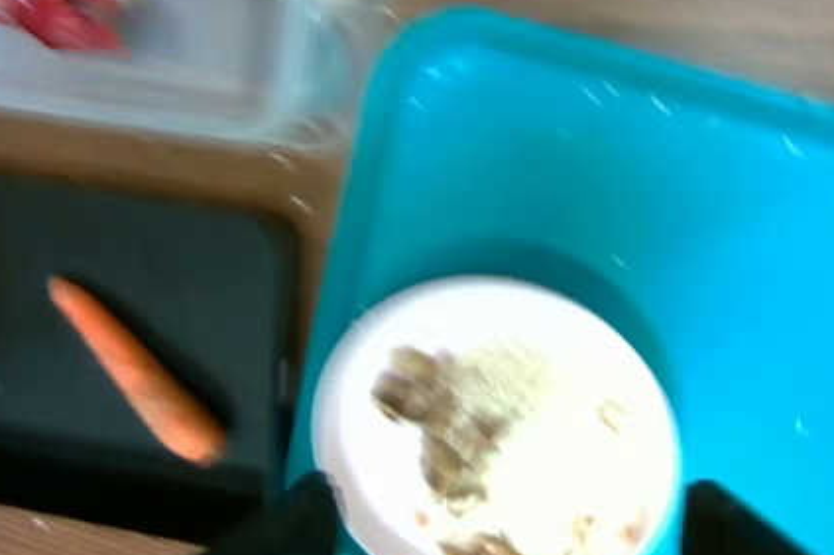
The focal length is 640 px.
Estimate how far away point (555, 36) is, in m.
0.285
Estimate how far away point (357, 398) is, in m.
0.336
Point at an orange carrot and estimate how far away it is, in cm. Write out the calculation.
Position in the image: (183, 426)
Opposite edges: (47, 285), (215, 459)
Size in the image = sqrt((215 - 47)^2 + (459 - 285)^2) = 242 px
Actual size: about 13.3 cm
Depth = focal length * actual size / size in the image = 640 * 13.3 / 242 = 35.2 cm
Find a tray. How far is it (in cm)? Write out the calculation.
Position in the image: (12, 428)
Opposite edges: (51, 513), (102, 192)
Size in the image = sqrt((102 - 51)^2 + (513 - 192)^2) = 325 px
Actual size: about 18.5 cm
Depth = focal length * actual size / size in the image = 640 * 18.5 / 325 = 36.4 cm
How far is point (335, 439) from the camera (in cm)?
33.6
